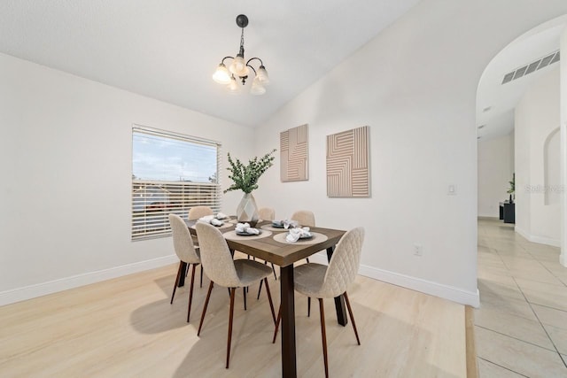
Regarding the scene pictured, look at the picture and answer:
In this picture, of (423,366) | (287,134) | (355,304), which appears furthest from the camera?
(287,134)

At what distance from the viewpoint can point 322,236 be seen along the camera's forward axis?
5.21 ft

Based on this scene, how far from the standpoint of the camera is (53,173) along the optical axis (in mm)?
2236

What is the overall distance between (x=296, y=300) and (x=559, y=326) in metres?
2.08

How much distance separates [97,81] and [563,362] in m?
4.78

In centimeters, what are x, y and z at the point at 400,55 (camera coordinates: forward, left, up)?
(239, -135, 155)

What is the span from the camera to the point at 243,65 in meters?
1.79

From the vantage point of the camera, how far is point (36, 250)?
2145 mm

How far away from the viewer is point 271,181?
12.9 ft

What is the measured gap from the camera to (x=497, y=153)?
24.5 ft

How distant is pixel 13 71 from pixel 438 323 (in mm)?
4562

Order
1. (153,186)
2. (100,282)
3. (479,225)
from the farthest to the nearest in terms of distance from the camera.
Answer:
1. (479,225)
2. (153,186)
3. (100,282)

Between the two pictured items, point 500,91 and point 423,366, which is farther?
point 500,91

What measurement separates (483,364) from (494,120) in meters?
7.20

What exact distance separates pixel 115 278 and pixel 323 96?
372 centimetres

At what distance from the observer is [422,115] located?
224 cm

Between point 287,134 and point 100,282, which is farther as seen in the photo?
point 287,134

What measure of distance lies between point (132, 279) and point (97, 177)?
1319 millimetres

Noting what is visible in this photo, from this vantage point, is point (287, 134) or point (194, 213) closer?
point (194, 213)

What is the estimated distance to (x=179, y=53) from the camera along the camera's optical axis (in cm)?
235

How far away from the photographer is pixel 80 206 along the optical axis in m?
2.39

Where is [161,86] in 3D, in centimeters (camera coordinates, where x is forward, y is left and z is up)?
(275, 162, 137)

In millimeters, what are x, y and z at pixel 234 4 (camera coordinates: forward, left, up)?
(1953, 465, 1743)
